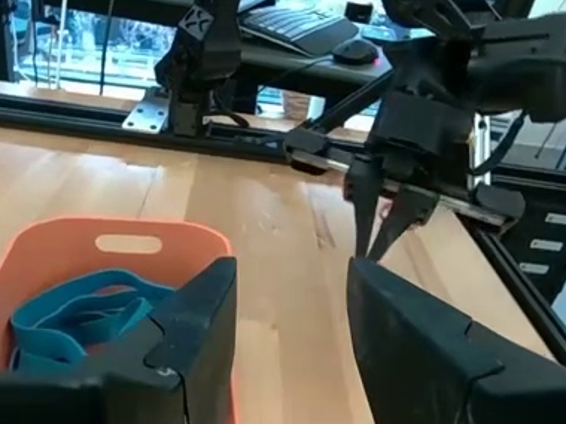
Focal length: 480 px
1. Estimate the distance between the camera and the spot at (306,375). I need it in metres.
Roughly 0.351 meters.
2. Quick one: depth of the spot at (548,36) in metres?
About 0.345 meters from the camera.
3. the depth at the spot at (556,182) in metres?
0.714 meters from the camera.
4. Distance of the spot at (276,194) from the lens in metres?
It's about 0.576 meters away.
5. what's the real distance the spot at (556,182) to the spot at (276,194)
I need it in metres.
Around 0.417 meters, point to point.
